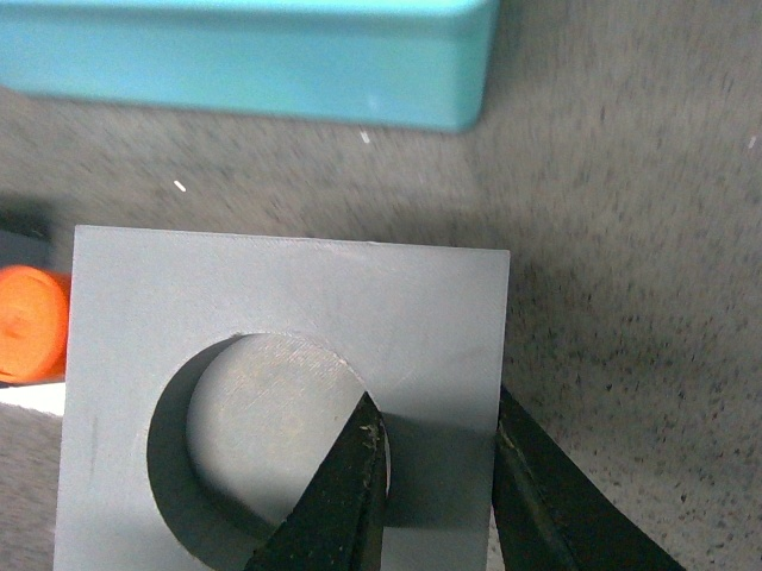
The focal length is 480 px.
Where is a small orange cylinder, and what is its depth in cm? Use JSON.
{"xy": [36, 294], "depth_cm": 18.6}
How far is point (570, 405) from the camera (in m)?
0.211
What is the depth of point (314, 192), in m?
0.252
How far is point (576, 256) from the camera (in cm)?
21.9
